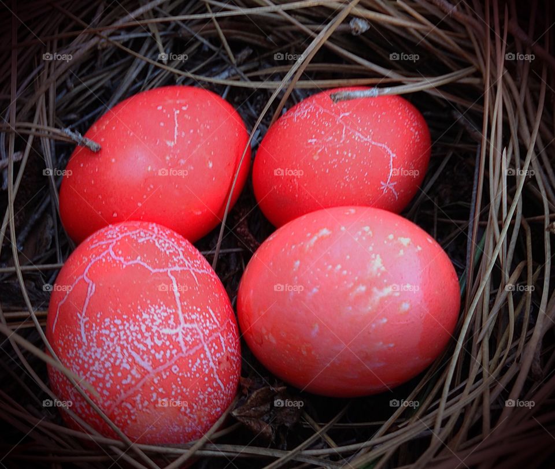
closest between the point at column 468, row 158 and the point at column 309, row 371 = The point at column 309, row 371
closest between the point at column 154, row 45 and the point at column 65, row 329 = The point at column 65, row 329
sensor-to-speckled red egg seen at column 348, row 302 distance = 17.3 centimetres
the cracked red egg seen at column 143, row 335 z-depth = 17.5 centimetres
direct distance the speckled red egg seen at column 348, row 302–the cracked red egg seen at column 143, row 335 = 4.9 centimetres
